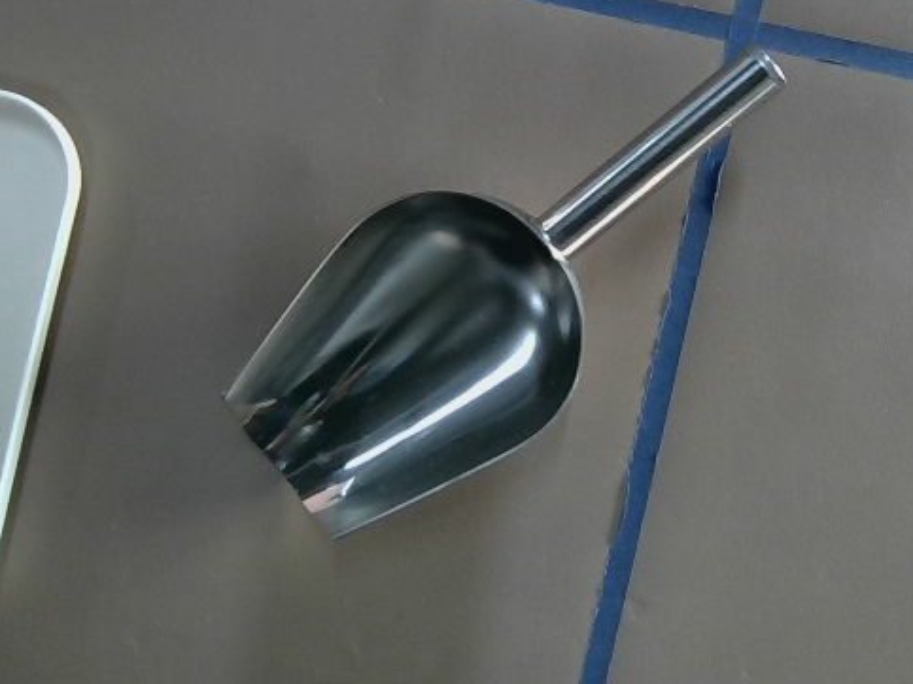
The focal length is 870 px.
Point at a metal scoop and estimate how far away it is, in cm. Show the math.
Pixel: (422, 354)
Endpoints: (277, 463), (775, 67)
Size in the image = √((775 - 277)² + (463 - 67)²) = 636 px
Real size ≈ 23.6 cm
Depth = focal length · real size / size in the image = 870 · 23.6 / 636 = 32.3 cm
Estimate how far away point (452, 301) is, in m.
0.313
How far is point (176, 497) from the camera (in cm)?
35.3
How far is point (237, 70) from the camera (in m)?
0.352
